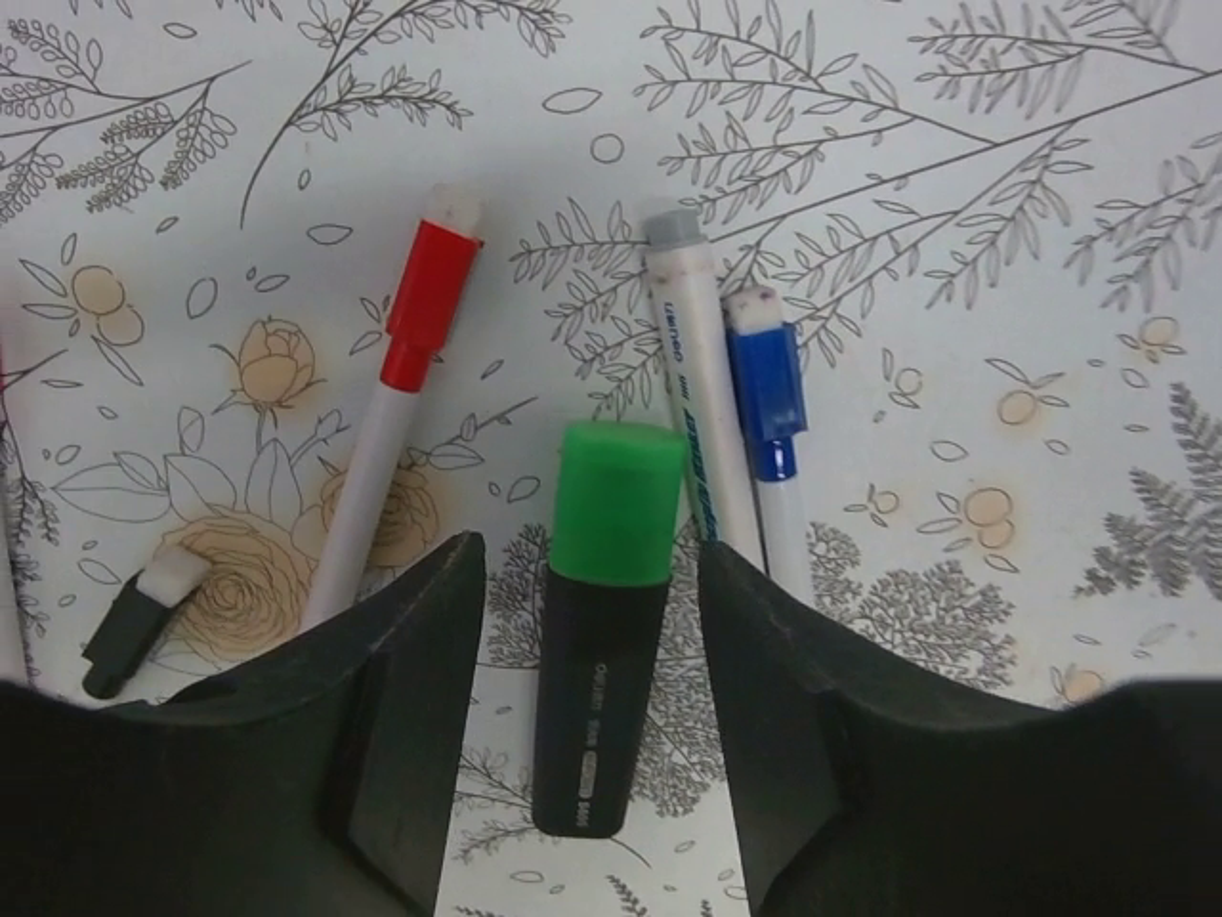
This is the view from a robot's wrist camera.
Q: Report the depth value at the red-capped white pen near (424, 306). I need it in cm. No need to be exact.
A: 15cm.
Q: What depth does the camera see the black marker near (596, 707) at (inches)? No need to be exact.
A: 7in.
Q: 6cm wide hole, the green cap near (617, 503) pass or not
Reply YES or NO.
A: YES.
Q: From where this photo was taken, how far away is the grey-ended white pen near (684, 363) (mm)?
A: 153mm.
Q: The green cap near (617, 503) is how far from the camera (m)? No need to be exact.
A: 0.15m.
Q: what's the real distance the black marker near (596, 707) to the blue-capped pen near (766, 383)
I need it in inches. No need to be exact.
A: 3in.
